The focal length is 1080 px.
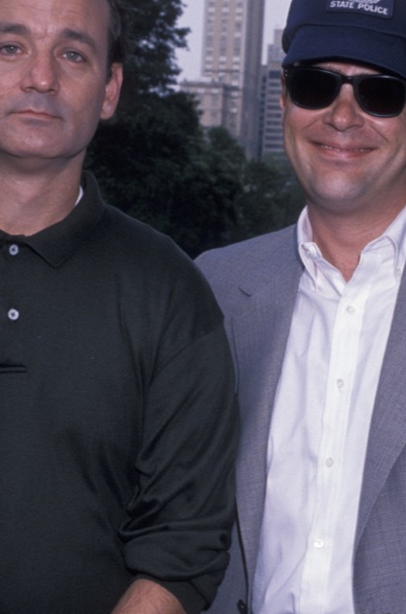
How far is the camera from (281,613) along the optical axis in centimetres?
250

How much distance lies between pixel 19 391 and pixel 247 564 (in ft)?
2.40

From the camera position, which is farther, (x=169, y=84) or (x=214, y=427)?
(x=169, y=84)

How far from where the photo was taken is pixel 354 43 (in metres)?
2.59

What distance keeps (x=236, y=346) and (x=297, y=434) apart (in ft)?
1.09

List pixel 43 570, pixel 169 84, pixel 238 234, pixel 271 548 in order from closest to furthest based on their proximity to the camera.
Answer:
pixel 43 570
pixel 271 548
pixel 169 84
pixel 238 234

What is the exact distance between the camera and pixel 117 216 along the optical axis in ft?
8.02

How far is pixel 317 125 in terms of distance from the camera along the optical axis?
2679 millimetres

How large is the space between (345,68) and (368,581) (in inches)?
48.0

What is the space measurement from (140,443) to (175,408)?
112 mm

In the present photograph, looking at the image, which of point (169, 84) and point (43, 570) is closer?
point (43, 570)

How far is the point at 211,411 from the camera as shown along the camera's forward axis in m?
2.26

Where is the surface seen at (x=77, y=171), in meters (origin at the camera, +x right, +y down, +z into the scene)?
(-0.28, -0.30, 2.40)

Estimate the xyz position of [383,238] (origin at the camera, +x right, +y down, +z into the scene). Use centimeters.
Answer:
(44, -16, 262)

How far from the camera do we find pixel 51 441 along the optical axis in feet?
7.09

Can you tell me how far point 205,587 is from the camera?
226cm

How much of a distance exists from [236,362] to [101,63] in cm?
85

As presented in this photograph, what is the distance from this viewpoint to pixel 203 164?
41.7 meters

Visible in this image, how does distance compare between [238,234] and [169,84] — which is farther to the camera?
[238,234]

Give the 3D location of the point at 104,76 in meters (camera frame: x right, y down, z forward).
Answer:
(-0.22, -0.52, 2.42)

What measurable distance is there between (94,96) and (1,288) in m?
0.48

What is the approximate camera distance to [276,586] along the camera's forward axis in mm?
2515

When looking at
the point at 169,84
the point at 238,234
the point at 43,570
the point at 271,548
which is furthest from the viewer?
the point at 238,234
